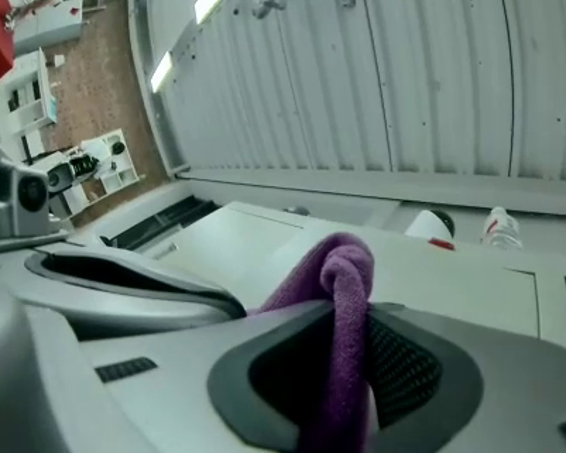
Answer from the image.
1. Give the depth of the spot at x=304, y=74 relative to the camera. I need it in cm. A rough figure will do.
Approximately 130 cm
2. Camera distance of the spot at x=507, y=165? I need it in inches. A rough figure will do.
Approximately 26 in
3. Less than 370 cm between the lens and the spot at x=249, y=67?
Yes
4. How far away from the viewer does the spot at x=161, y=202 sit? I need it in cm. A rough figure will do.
Approximately 350 cm
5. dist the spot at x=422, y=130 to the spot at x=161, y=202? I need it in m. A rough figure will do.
Approximately 3.78 m
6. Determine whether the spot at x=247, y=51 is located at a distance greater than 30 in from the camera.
Yes
